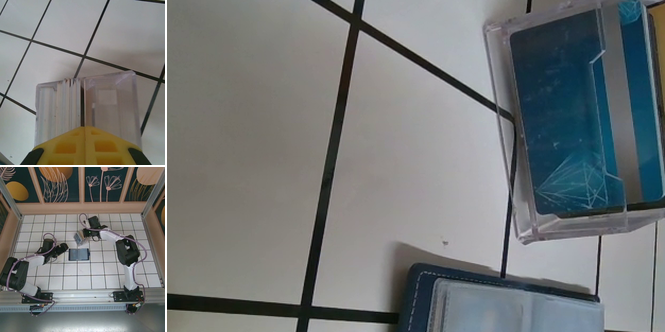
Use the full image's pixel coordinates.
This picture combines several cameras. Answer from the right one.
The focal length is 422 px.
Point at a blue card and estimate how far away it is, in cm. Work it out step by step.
Position in the image: (565, 110)
Edges: (576, 15), (603, 211)
Apparent size = sqrt((603 - 576)**2 + (211 - 15)**2) = 198 px
Real size ~ 8.7 cm
Depth = focal length * real size / apparent size = 422 * 8.7 / 198 = 18.5 cm
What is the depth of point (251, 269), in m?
0.119
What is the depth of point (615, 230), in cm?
19.5
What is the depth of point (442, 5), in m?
0.176
